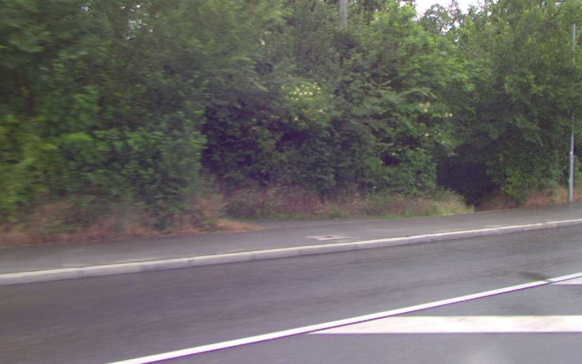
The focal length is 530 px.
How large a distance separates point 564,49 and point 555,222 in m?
6.70

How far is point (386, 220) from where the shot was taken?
12020 mm

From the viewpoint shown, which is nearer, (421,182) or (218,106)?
(218,106)

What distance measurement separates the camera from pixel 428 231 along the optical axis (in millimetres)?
10534

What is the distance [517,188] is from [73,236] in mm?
15642

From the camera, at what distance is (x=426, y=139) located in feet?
53.7

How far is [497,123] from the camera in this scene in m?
18.8

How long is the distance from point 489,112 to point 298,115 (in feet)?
26.6

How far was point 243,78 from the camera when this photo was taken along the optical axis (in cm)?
1265

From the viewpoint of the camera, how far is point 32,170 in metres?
9.30

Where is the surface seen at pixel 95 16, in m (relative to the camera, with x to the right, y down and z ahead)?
(-3.34, -2.70, 8.78)

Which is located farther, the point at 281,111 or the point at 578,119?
the point at 578,119

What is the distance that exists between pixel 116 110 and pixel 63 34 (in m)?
2.10

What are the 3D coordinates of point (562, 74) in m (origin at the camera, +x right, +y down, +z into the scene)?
(9.88, -3.77, 19.32)

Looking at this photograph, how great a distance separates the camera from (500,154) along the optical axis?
19.5 meters

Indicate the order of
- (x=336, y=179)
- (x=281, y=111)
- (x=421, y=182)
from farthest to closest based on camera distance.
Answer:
(x=421, y=182), (x=336, y=179), (x=281, y=111)

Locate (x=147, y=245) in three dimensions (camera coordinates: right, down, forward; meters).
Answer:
(-2.85, 1.21, 10.48)

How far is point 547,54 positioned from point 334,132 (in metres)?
7.34

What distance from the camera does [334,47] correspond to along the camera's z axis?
54.0ft

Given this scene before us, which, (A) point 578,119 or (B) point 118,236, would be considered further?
(A) point 578,119

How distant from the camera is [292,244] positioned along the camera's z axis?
8.75m

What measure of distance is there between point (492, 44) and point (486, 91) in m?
2.10

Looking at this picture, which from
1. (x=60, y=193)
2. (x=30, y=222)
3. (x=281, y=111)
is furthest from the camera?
(x=281, y=111)
